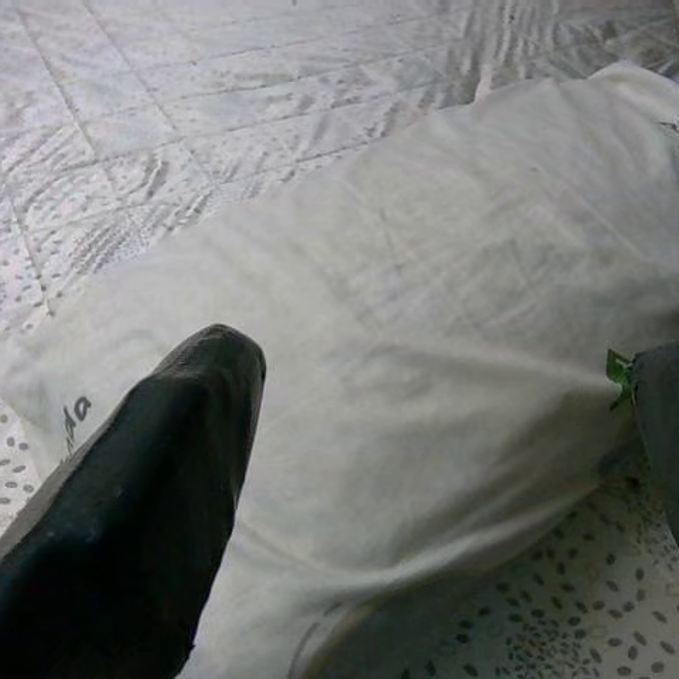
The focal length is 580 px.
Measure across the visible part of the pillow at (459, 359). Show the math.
True span ~ 28.9 cm
Endpoints: (344, 161), (554, 523)
Span in pixels = sqrt((554 - 344)**2 + (523 - 161)**2) = 419 px
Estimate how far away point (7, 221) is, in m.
0.58
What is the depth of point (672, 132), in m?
0.45
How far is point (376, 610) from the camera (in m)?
0.27
